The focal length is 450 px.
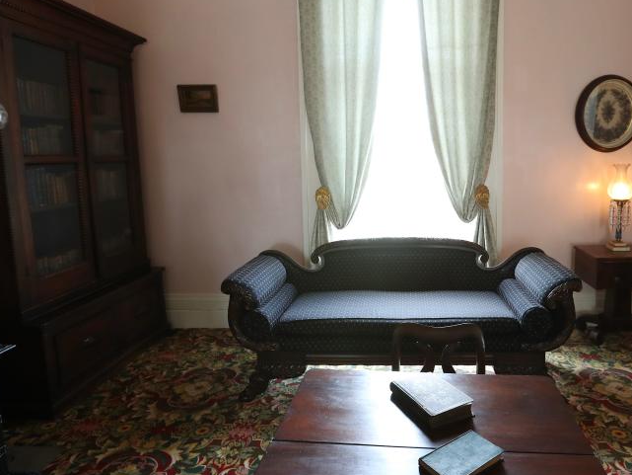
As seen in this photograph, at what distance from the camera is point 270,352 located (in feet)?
8.93

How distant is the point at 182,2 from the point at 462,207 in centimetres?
264

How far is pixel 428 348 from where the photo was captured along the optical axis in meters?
1.82

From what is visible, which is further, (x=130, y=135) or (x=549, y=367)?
(x=130, y=135)

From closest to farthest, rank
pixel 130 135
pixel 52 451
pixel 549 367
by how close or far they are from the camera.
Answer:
1. pixel 52 451
2. pixel 549 367
3. pixel 130 135

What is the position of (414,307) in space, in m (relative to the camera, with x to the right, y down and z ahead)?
(0.62, 0.44, 2.80)

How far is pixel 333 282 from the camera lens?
329 cm

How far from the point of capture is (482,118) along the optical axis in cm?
320

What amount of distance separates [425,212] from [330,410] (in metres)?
2.24

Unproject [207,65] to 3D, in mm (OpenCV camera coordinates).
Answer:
(-820, -1329, 3565)

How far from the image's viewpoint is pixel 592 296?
133 inches

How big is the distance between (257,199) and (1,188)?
164 centimetres

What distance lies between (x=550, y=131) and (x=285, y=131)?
80.2 inches

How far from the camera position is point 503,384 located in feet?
5.40

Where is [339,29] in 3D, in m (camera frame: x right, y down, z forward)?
(0.18, -1.54, 3.28)

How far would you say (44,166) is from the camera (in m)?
2.79

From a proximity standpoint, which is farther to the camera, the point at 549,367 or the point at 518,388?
the point at 549,367

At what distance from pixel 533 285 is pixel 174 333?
276 centimetres

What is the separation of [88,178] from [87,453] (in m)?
1.64

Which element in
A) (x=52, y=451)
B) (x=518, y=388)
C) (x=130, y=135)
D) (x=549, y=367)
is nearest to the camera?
(x=518, y=388)

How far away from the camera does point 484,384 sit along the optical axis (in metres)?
1.65

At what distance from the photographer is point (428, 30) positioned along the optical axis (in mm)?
3179
